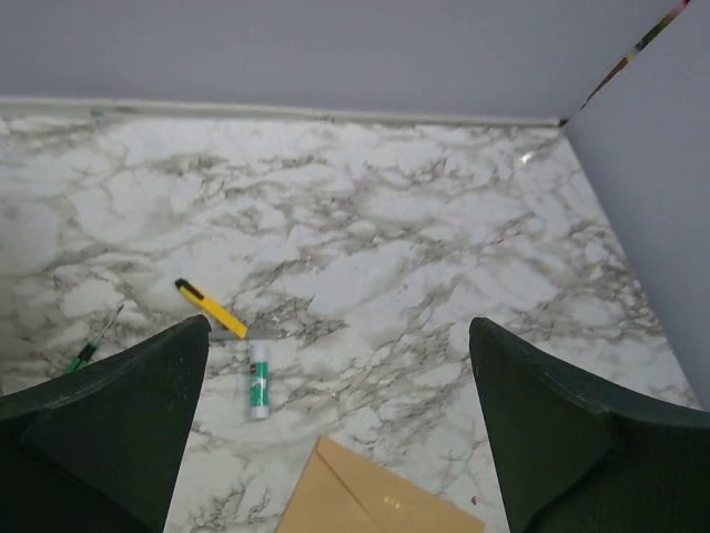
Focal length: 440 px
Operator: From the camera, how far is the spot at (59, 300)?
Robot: That's 0.46 m.
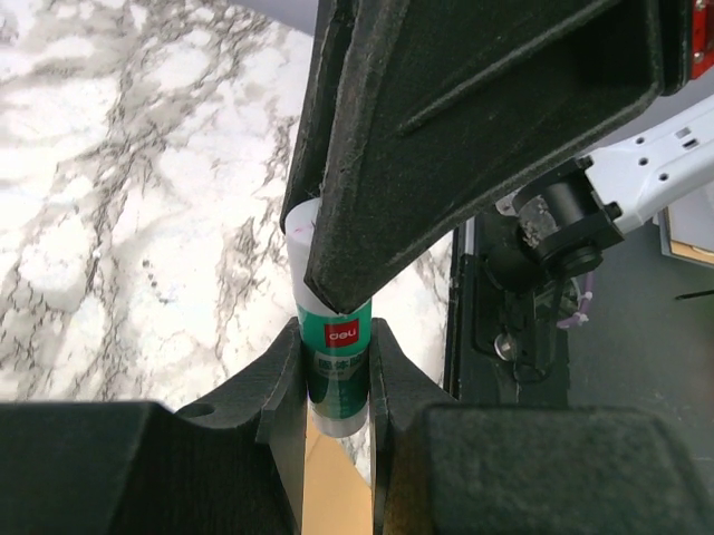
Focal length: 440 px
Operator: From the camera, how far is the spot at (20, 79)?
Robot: That's 0.39 m.
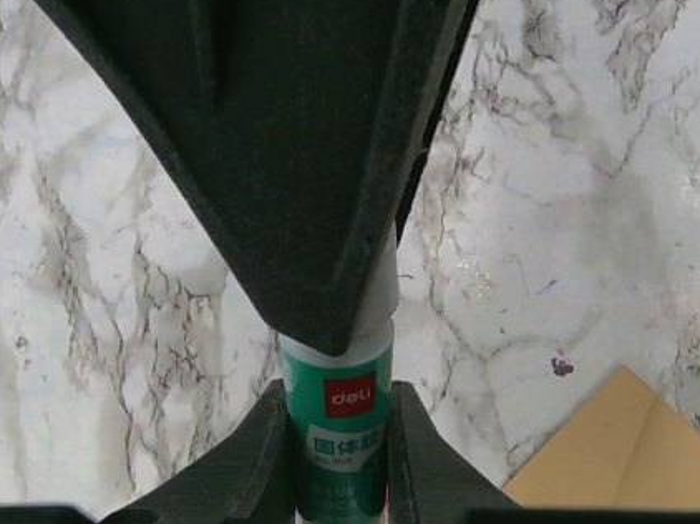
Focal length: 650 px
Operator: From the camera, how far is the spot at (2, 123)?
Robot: That's 0.39 m.
